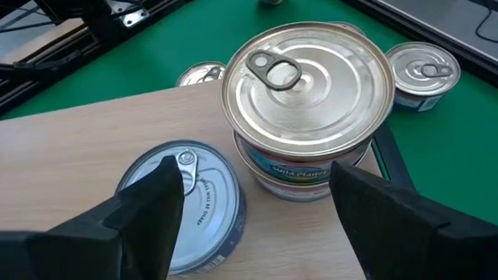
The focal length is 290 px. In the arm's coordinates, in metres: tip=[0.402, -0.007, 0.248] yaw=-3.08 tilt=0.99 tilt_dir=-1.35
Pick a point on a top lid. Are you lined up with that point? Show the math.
Top lid: pixel (309, 120)
Going straight down, the gripper lands at: (281, 235)
Offset right in the picture ≈ 0.023 m
Offset up in the picture ≈ 0.031 m
Picture right, in the arm's axes = (cos(yaw), sin(yaw)) = (cos(-3.08), sin(-3.08)) = (-0.998, -0.062)
Picture up, in the arm's axes = (-sin(yaw), cos(yaw)) = (0.062, -0.998)
Move = offset right × picture right + offset up × picture up = 0.023 × (-0.998, -0.062) + 0.031 × (0.062, -0.998) = (-0.021, -0.032) m
New position = tip + move = (0.402, -0.007) + (-0.021, -0.032) = (0.381, -0.039) m
Distance to move = √((-0.021)² + (-0.032)²) = 0.038 m
Lined up (within 0.02 m)? 0.038 ≥ 0.02, so no
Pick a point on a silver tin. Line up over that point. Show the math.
Silver tin: pixel (206, 71)
Going straight down, the gripper lands at: (281, 235)
Offset right in the picture ≈ -0.104 m
Offset up in the picture ≈ 0.284 m
Picture right, in the arm's axes = (cos(yaw), sin(yaw)) = (cos(-3.08), sin(-3.08)) = (-0.998, -0.062)
Picture up, in the arm's axes = (-sin(yaw), cos(yaw)) = (0.062, -0.998)
Move = offset right × picture right + offset up × picture up = -0.104 × (-0.998, -0.062) + 0.284 × (0.062, -0.998) = (0.121, -0.277) m
New position = tip + move = (0.402, -0.007) + (0.121, -0.277) = (0.523, -0.284) m
Distance to move = √(0.121² + (-0.277)²) = 0.302 m
Lined up to begin with (within 0.02 m)? 0.302 ≥ 0.02, so no
